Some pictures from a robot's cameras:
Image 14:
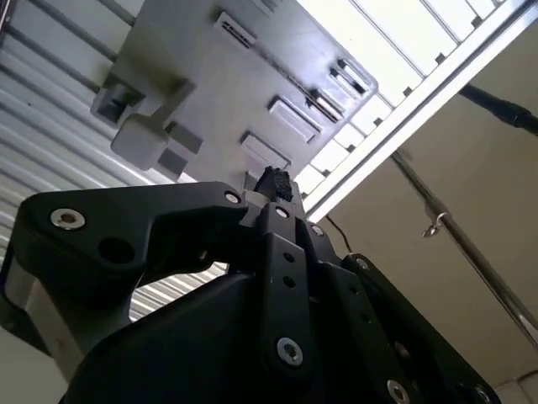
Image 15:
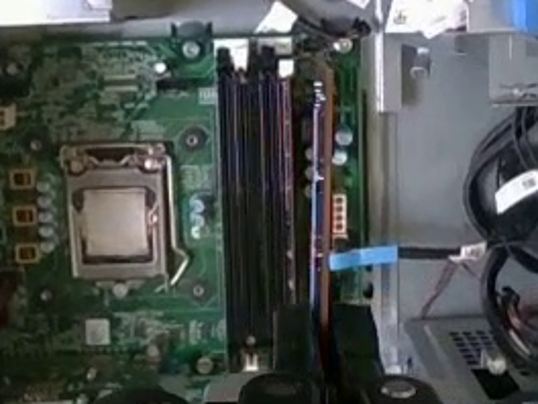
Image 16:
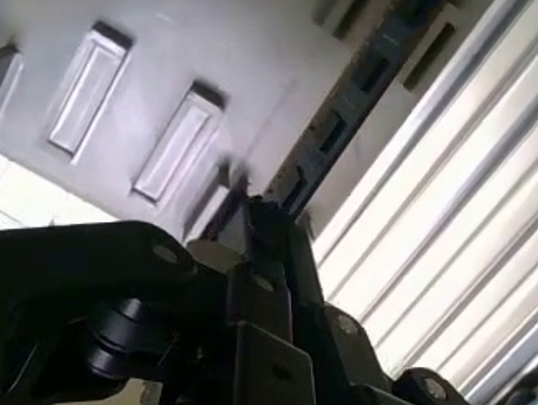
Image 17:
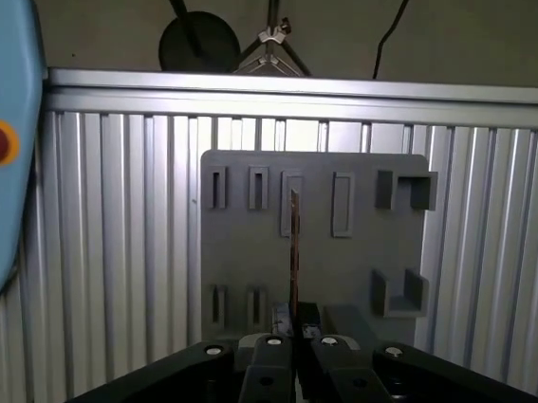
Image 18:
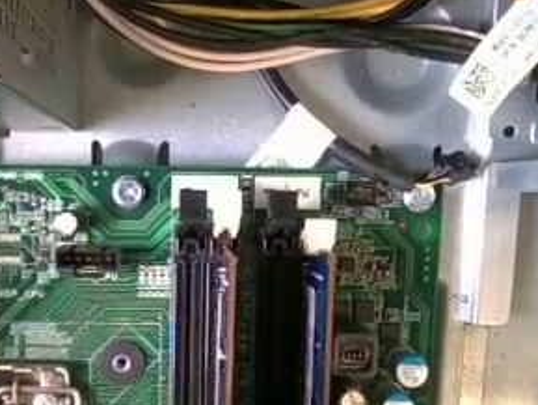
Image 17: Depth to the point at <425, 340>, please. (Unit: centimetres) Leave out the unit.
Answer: 36.7
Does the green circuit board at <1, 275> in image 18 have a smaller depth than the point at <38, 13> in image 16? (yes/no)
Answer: yes
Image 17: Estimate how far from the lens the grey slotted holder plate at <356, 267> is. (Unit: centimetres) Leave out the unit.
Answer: 35.0
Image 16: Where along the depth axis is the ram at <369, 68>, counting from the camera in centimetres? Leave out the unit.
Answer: 16.4
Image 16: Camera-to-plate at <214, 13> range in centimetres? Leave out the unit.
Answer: 27.9
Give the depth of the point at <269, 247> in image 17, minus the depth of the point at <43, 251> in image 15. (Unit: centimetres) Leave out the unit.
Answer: -5.3
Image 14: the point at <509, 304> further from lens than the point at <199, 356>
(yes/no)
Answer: yes
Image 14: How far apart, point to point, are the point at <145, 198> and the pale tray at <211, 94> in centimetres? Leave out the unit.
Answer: 26.7
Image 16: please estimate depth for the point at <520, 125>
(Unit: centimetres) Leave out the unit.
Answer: 31.1
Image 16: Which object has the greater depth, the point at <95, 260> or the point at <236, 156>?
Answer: point at <236, 156>
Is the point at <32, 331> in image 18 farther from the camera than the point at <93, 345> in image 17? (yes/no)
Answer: no
